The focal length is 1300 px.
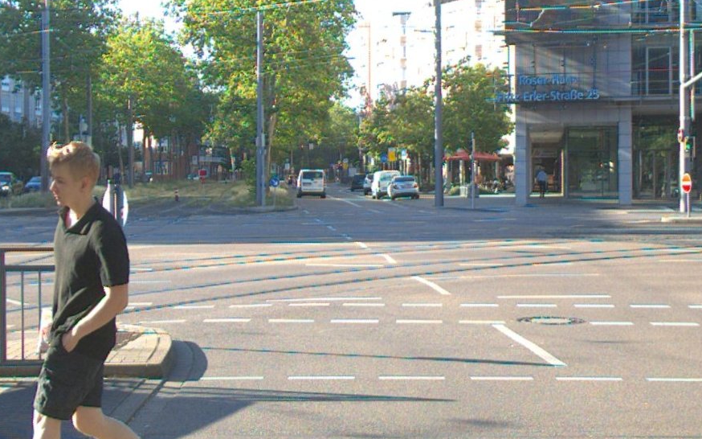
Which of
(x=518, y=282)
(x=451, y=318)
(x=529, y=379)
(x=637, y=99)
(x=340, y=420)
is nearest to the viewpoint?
(x=340, y=420)

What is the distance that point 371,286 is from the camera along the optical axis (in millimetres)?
18530

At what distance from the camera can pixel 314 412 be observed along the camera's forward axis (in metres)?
8.74

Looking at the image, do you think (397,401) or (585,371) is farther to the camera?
(585,371)

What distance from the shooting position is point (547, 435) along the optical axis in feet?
25.9

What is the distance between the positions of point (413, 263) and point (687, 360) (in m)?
12.5

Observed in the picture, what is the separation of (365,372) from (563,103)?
5456 centimetres

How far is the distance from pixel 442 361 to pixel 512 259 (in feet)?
43.6

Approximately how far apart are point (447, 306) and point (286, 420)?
7.41 meters

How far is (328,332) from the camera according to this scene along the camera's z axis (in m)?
13.1

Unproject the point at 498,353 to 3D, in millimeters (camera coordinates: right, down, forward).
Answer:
(1299, 1123, 11427)

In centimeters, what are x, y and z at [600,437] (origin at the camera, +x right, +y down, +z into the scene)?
(150, 125, 779)

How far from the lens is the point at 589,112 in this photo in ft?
207

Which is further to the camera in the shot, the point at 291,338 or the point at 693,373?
the point at 291,338

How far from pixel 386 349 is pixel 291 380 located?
2079mm

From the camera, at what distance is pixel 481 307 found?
15.5 m

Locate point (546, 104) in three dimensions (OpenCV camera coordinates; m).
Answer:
(9.71, -5.46, 64.01)

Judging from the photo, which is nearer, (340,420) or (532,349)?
(340,420)

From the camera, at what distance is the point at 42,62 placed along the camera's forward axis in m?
70.8

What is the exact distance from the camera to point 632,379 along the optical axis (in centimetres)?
1001

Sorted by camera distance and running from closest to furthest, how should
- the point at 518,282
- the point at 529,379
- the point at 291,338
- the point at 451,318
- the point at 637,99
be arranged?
the point at 529,379 < the point at 291,338 < the point at 451,318 < the point at 518,282 < the point at 637,99

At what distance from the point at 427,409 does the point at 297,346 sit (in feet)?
11.6

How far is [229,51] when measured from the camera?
6615 cm
